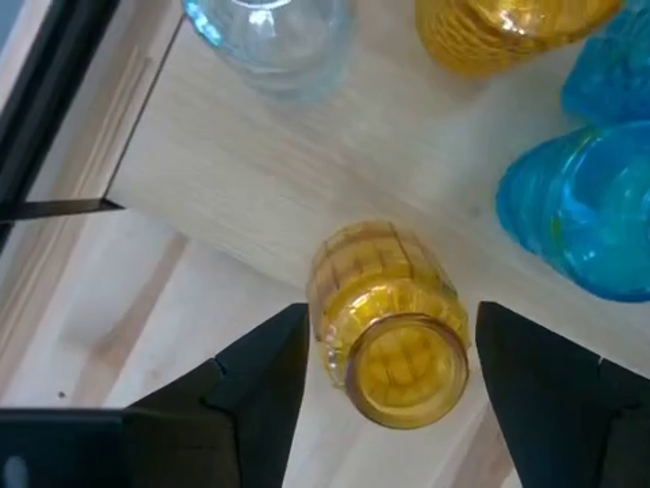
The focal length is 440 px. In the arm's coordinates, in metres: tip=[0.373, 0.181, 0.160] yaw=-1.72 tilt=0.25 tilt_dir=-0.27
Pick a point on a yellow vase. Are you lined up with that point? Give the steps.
Yellow vase: at (481, 34)
Spot straight below the gripper: (399, 324)
Offset right in the image ~ 0.037 m
Offset up in the image ~ 0.091 m
Image right, in the arm's axes = (cos(yaw), sin(yaw)) = (cos(-1.72), sin(-1.72)) = (-0.149, -0.989)
Image up, in the arm's axes = (-sin(yaw), cos(yaw)) = (0.989, -0.149)
Move = offset right * image right + offset up * image up = 0.037 * (-0.149, -0.989) + 0.091 * (0.989, -0.149) = (0.084, -0.050) m
Target = tip + move = (0.373, 0.181) + (0.084, -0.050) = (0.457, 0.131) m
Distance to move = sqrt(0.084**2 + (-0.050)**2) = 0.098 m
Lined up (within 0.02 m)? 0.098 >= 0.02, so no
